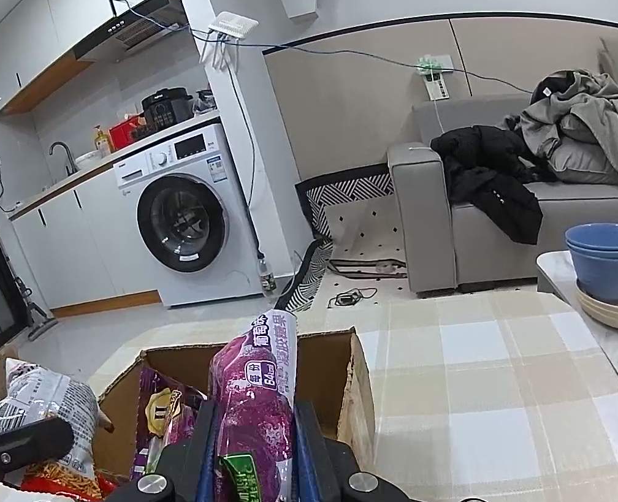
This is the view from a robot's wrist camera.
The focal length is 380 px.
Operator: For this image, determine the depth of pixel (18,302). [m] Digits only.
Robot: 2.41
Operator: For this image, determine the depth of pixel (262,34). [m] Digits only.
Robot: 2.17
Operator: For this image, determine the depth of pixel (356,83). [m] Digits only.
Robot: 2.22
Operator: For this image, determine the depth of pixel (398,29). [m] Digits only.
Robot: 2.05
